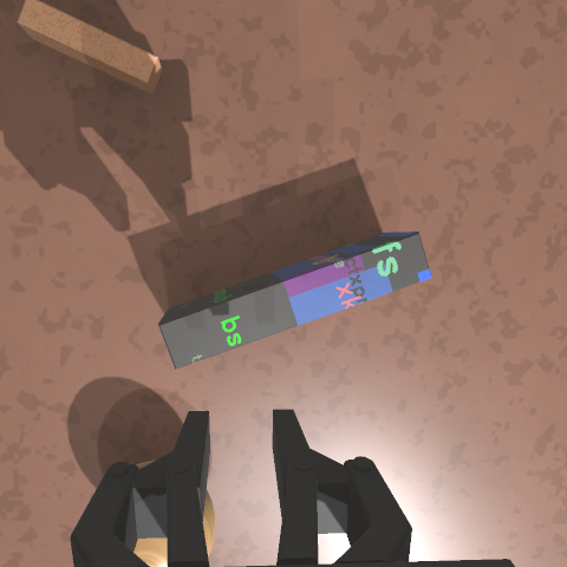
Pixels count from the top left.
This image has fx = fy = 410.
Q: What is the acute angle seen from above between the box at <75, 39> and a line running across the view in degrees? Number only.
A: 24
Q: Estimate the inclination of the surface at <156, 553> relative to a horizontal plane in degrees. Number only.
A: 22
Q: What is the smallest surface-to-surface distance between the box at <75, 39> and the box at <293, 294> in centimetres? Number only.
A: 10
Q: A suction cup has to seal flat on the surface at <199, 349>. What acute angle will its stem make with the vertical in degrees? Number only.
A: 0
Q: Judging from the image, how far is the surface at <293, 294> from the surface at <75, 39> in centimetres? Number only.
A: 14
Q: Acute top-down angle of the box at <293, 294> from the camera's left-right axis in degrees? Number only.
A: 19
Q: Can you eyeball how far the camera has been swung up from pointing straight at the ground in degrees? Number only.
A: 11
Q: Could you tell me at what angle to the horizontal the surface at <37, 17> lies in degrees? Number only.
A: 0
